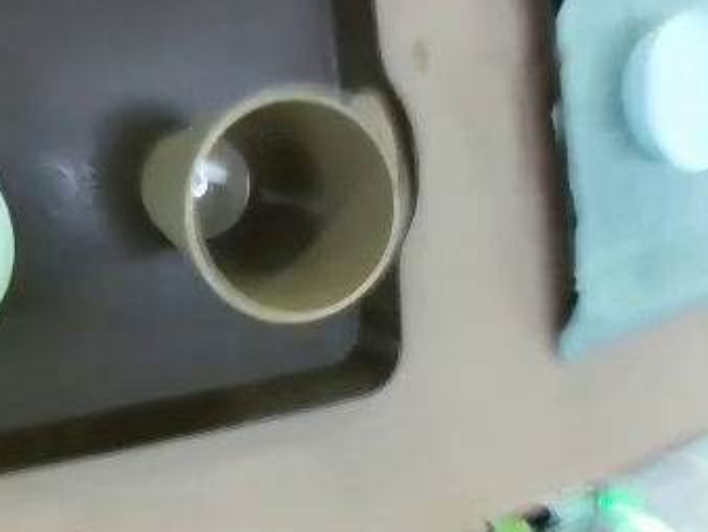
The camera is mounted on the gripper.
Q1. Which is more close to camera, point (541,442) or point (411,308)?
A1. point (411,308)

Q2. Which is more close to camera, point (105,334) or point (491,455)?
A2. point (105,334)

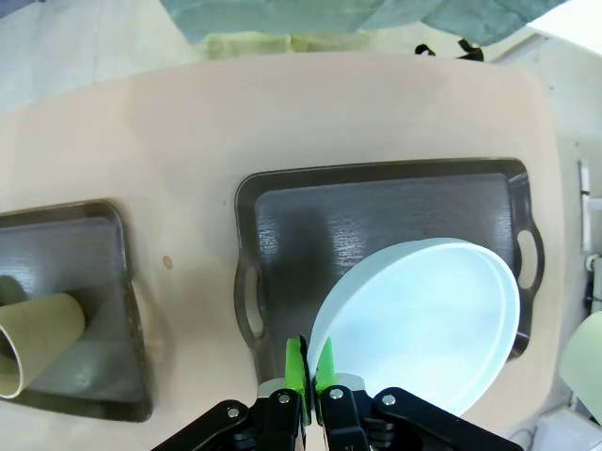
Q3. Which is more close to camera, point (459,135) or point (23,94)?
A3. point (459,135)

Q4. Which is more close to camera, point (205,206) or point (62,63)?
A4. point (205,206)

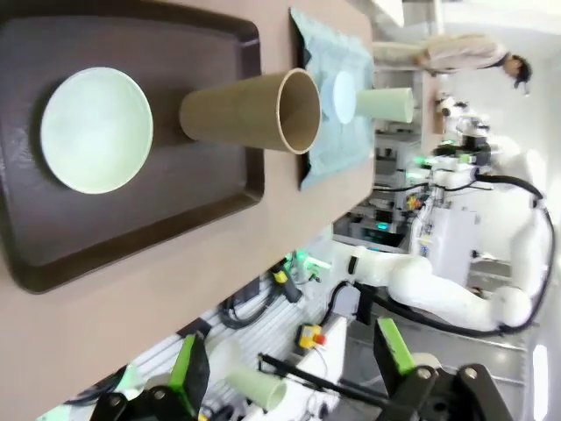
Q5. Which is more close to camera, point (451,232) or point (282,17)?
A5. point (282,17)

Q6. Which is more close to camera, point (327,351) or point (20,167)?
A6. point (20,167)

